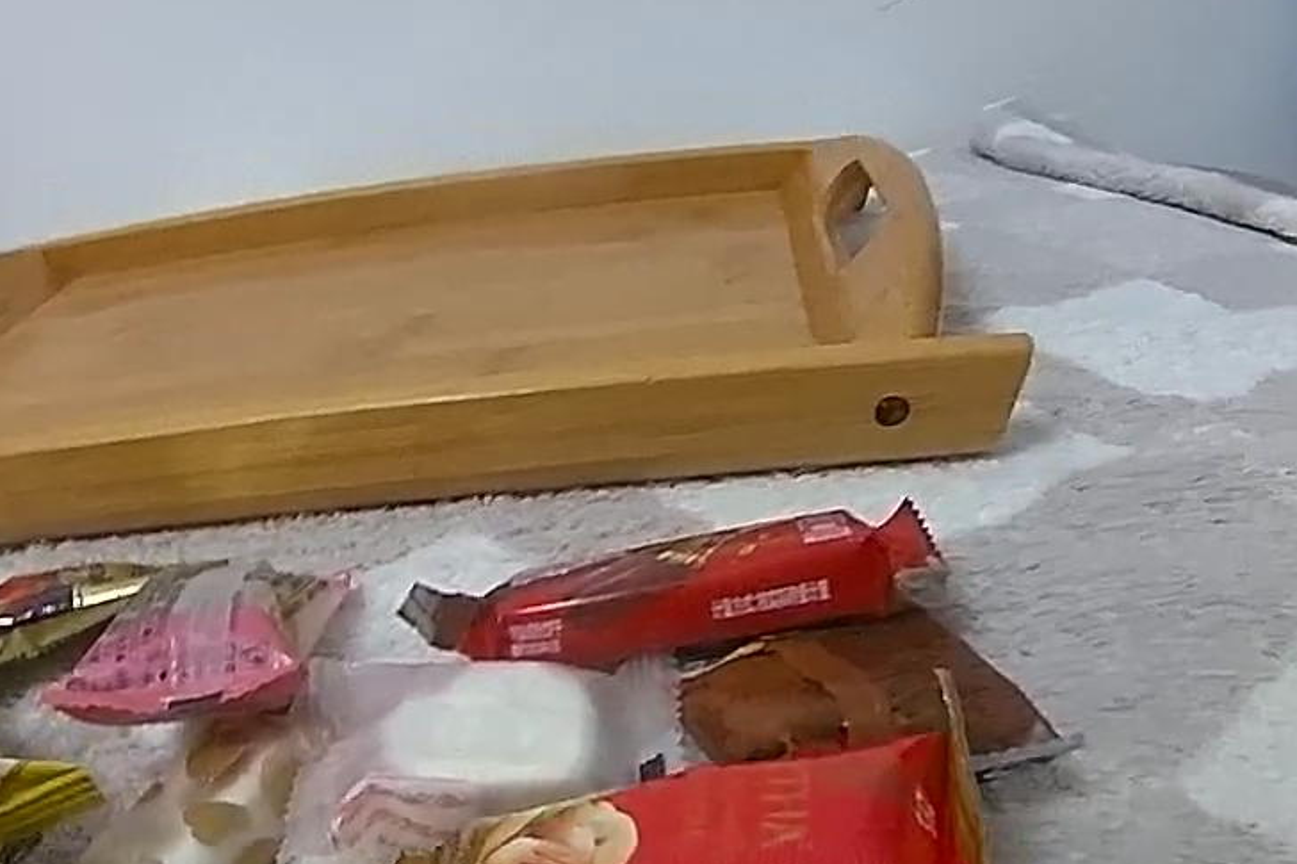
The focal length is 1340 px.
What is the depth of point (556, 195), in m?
0.501
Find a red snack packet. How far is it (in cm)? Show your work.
Location: (722, 586)
Opposite edges: (432, 640), (936, 547)
Apparent span = sqrt((936 - 432)^2 + (640 - 547)^2) = 513 px
Actual span: about 8.8 cm
Distance = focal length * actual span / apparent span = 1340 * 8.8 / 513 = 23.0 cm
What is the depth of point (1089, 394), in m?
0.323
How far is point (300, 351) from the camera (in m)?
0.378
